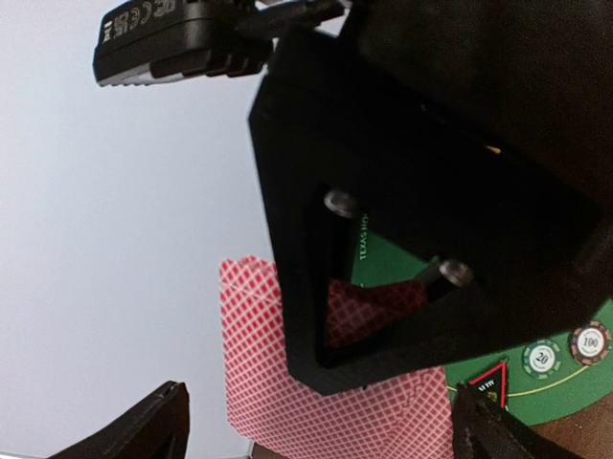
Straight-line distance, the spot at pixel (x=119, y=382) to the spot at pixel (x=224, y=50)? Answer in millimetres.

I get 598 millimetres.

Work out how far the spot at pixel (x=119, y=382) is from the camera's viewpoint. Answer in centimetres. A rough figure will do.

It's 46 centimetres away.

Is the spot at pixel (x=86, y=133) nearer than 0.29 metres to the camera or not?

No

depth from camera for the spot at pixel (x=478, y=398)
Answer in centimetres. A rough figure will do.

The spot at pixel (x=478, y=398) sits about 8 centimetres away.

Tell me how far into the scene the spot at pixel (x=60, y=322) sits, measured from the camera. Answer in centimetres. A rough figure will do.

It's 40 centimetres away.

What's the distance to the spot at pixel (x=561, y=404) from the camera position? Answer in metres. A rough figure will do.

It's roughly 0.22 metres from the lens.

